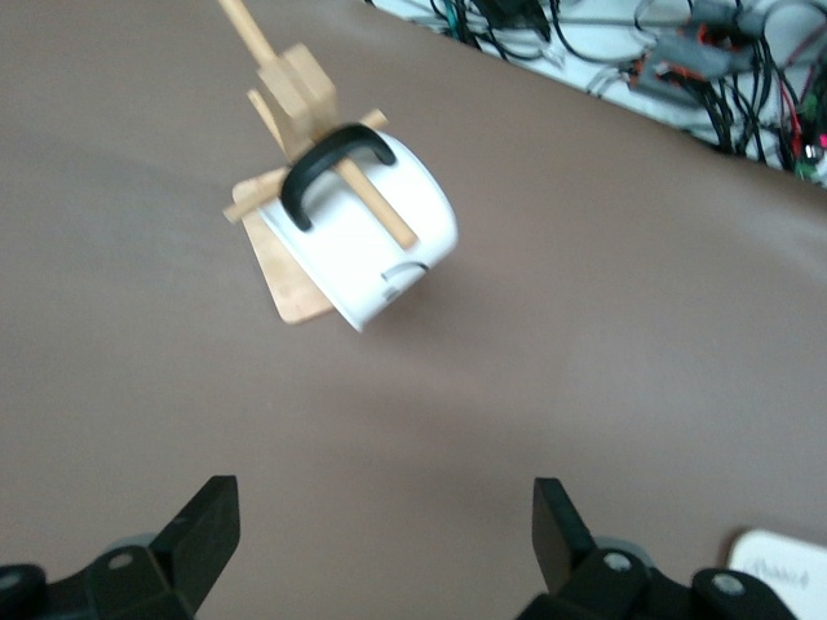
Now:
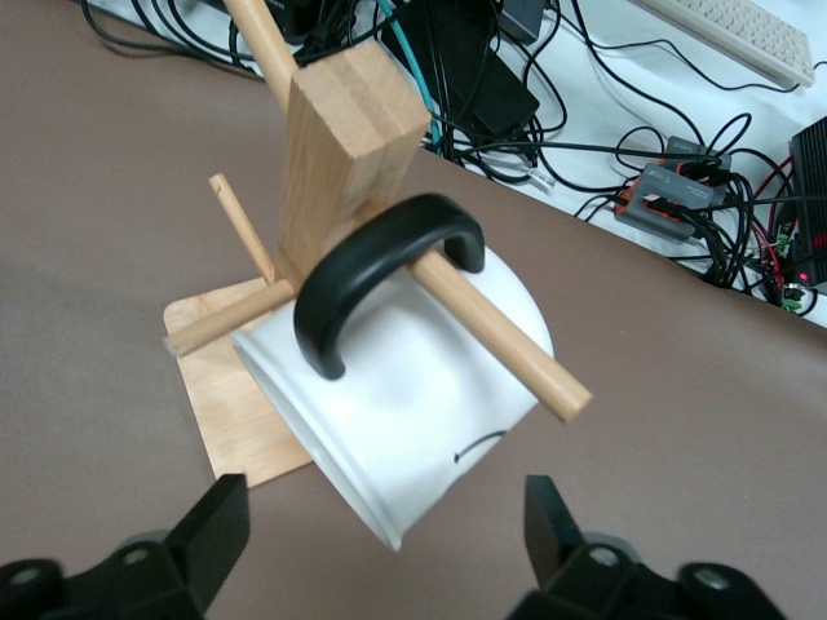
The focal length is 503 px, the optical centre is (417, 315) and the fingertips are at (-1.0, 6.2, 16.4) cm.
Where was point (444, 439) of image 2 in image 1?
[371, 266]
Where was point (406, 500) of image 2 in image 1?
[359, 302]
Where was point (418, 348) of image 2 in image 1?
[353, 212]
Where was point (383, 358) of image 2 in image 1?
[335, 219]
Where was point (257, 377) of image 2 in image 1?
[273, 234]
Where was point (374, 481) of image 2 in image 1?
[336, 291]
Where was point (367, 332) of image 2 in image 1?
[326, 205]
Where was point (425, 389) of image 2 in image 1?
[358, 236]
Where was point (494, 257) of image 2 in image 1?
[408, 154]
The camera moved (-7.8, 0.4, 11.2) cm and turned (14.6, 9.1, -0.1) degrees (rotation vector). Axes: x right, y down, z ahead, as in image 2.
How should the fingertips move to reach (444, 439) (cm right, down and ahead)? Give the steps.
Same point in image 1: (371, 266)
Lens distortion: small
With the camera's turn undone = (371, 266) rotated by (-14.6, -9.1, 0.1) degrees = (287, 396)
Shift in x = 287 - 444 = -157 px
Pixels from centre = 287 - 417 = -130 px
Depth = (focal length * move right - pixels from centre * move ahead) / shift = (503 * (-7.8) - (-130) * 11.2) / (-157) = (-3923.4 - (-1456)) / (-157) = -2467.4 / (-157) = 15.7 cm
Right of the camera = (x - centre x) * depth / focal length = (444 - 417) * 15.7 / 503 = 0.8 cm
Down from the camera = (y - centre y) * depth / focal length = (439 - 315) * 15.7 / 503 = 3.9 cm
From the fingertips = (right, down, depth) - fingertips = (0.8, 3.9, 15.7) - (-1.0, 6.2, 16.4) = (1.8, -2.3, -0.7) cm
Between the fingers? no
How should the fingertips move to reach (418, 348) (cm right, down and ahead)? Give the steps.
Same point in image 1: (353, 212)
Lens distortion: small
With the camera's turn undone = (353, 212) rotated by (-14.6, -9.1, 0.1) degrees = (271, 340)
Shift in x = 271 - 418 = -147 px
Pixels from centre = 271 - 417 = -146 px
Depth = (focal length * move right - pixels from centre * move ahead) / shift = (503 * (-7.8) - (-146) * 11.2) / (-147) = (-3923.4 - (-1635.2)) / (-147) = -2288.2 / (-147) = 15.6 cm
Right of the camera = (x - centre x) * depth / focal length = (418 - 417) * 15.6 / 503 = 0.0 cm
Down from the camera = (y - centre y) * depth / focal length = (348 - 315) * 15.6 / 503 = 1.0 cm
From the fingertips = (right, down, depth) - fingertips = (0.0, 1.0, 15.6) - (-1.0, 6.2, 16.4) = (1.0, -5.2, -0.8) cm
Between the fingers? no
